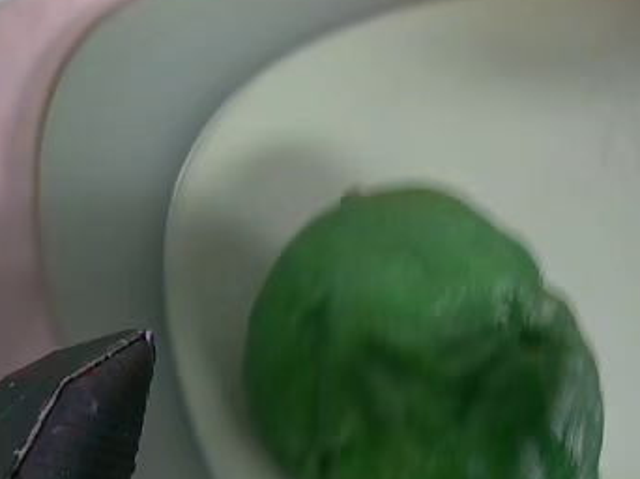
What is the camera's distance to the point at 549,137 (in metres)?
0.203

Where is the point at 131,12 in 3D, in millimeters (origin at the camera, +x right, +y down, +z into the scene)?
(-38, -47, 156)

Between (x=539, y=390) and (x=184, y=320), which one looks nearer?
(x=539, y=390)

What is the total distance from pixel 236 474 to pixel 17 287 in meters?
0.051

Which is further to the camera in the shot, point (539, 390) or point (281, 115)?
point (281, 115)

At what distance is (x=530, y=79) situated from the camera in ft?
0.675

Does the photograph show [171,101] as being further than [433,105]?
No

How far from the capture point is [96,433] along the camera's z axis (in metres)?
0.081

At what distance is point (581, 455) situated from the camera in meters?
0.099

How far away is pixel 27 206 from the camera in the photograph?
135 millimetres

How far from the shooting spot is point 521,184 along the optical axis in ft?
0.631

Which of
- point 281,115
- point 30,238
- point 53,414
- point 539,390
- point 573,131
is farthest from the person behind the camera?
point 573,131

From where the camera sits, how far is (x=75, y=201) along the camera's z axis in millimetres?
137

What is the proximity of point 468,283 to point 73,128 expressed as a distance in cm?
8.2

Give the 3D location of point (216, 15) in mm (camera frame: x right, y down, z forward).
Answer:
(-22, -48, 165)

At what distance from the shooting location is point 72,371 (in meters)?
0.079

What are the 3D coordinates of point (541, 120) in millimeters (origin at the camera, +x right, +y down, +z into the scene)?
(61, -32, 203)

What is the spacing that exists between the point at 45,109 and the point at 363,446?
88 millimetres

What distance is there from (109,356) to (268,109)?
0.278 ft

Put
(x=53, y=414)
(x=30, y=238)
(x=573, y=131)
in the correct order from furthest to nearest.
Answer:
1. (x=573, y=131)
2. (x=30, y=238)
3. (x=53, y=414)

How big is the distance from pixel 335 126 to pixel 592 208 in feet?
0.270

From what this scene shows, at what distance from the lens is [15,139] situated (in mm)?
138
